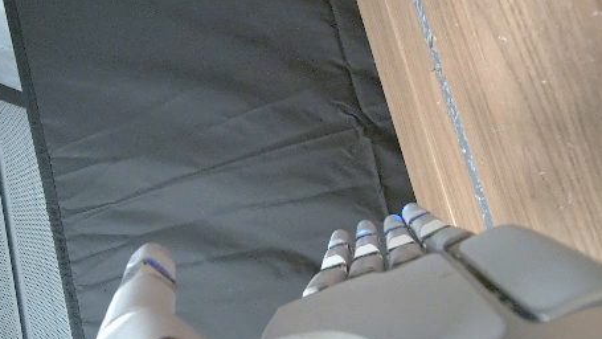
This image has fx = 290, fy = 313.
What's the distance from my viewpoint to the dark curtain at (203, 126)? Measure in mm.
Close to 704 mm.
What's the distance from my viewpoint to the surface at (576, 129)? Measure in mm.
Close to 146 mm.
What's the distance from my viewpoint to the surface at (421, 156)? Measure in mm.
Close to 424 mm.
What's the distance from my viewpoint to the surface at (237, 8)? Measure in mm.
Close to 718 mm.
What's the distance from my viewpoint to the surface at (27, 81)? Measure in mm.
Close to 822 mm.
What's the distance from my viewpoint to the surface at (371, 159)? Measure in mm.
Close to 618 mm.
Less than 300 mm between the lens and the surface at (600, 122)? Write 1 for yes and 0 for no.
1
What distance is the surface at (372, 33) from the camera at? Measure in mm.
That's 535 mm.
